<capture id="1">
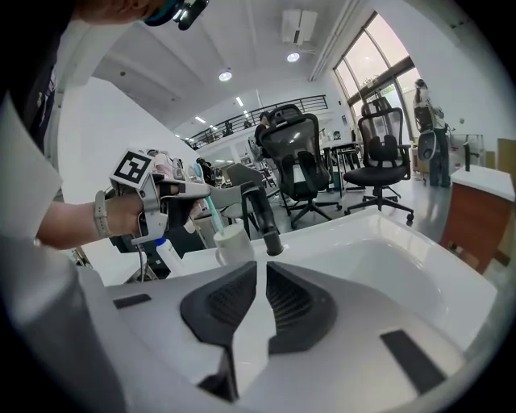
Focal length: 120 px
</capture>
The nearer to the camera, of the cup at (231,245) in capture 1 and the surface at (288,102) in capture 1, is the cup at (231,245) in capture 1.
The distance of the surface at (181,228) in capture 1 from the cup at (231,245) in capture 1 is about 1150 mm.
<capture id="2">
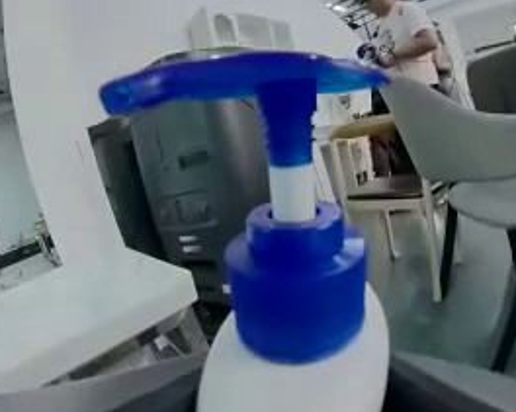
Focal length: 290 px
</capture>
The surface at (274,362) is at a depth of 59 mm.
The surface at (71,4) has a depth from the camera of 1672 mm.
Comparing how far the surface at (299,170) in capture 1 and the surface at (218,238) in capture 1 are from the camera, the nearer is the surface at (218,238) in capture 1.
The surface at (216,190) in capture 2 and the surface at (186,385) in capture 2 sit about 876 mm from each other.
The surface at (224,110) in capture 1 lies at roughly 4863 mm from the camera.
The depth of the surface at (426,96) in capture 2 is 498 mm.
